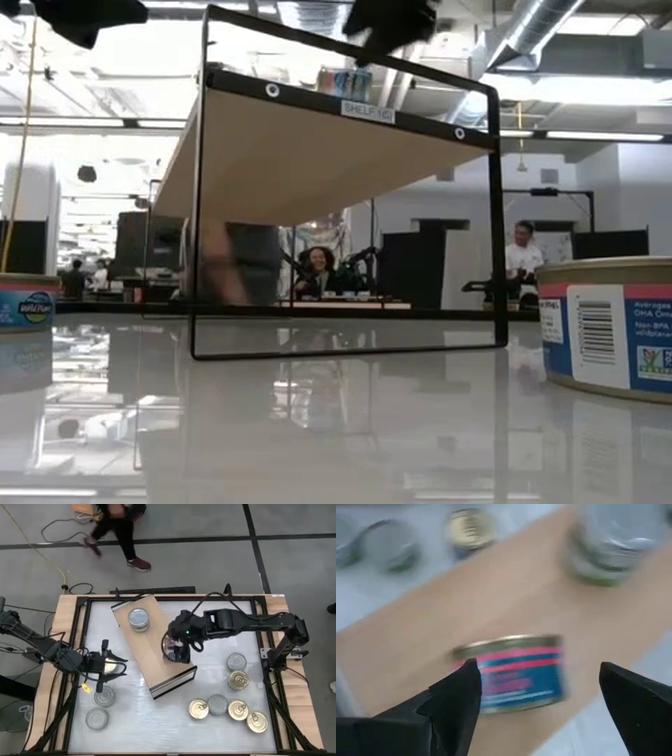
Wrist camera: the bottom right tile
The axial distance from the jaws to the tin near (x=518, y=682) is 5 cm.
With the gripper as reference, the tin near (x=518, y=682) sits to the left.
